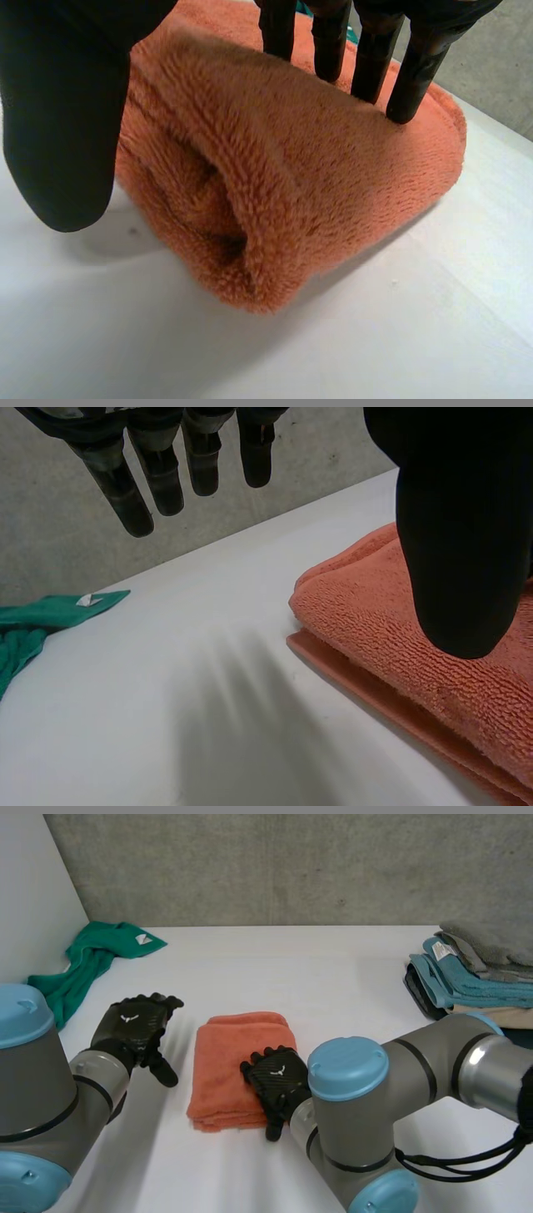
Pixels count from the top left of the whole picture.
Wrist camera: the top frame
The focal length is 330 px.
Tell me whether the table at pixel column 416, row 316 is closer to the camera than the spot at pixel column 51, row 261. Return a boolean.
False
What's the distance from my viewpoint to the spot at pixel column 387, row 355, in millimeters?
About 116 millimeters.
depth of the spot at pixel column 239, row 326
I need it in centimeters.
About 10.8 centimeters.
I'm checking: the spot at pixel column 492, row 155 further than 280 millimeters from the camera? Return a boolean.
True
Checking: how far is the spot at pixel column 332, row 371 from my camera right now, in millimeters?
About 105 millimeters.
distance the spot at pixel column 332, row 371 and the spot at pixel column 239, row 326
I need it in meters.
About 0.033 meters.
